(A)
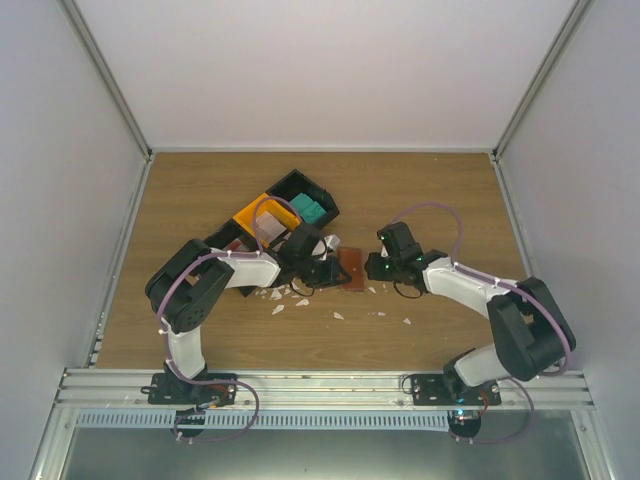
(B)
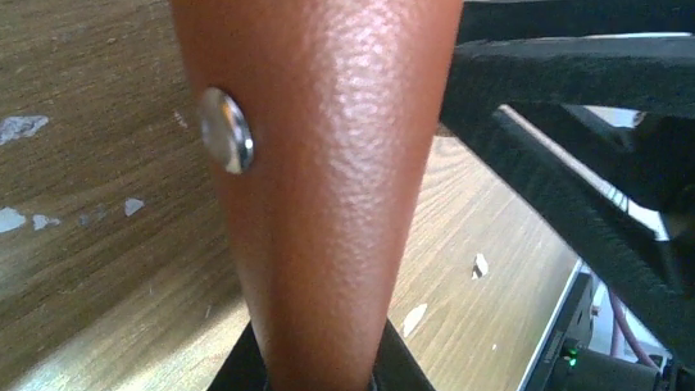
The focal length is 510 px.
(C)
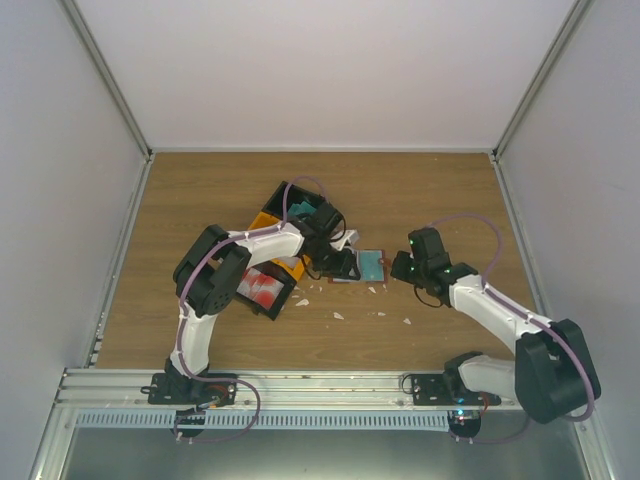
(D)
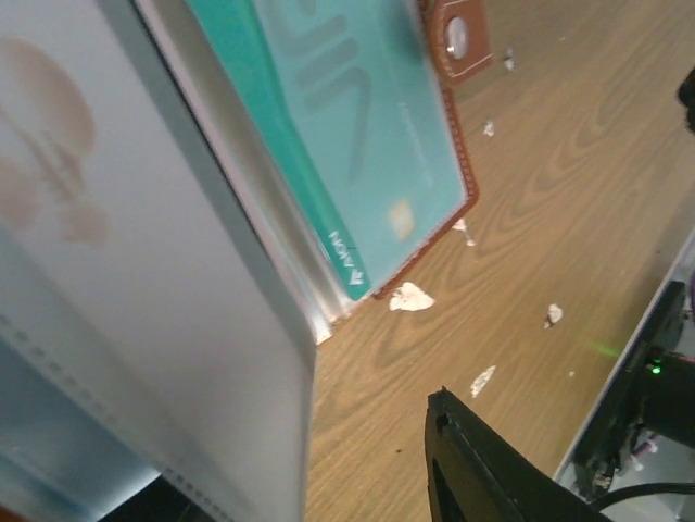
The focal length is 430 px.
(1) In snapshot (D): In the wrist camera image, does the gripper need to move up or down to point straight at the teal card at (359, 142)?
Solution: up
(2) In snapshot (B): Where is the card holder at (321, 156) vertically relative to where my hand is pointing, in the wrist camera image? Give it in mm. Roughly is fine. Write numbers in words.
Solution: up fifty-five millimetres
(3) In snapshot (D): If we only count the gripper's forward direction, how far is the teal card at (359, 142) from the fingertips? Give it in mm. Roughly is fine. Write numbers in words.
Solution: thirty-nine millimetres
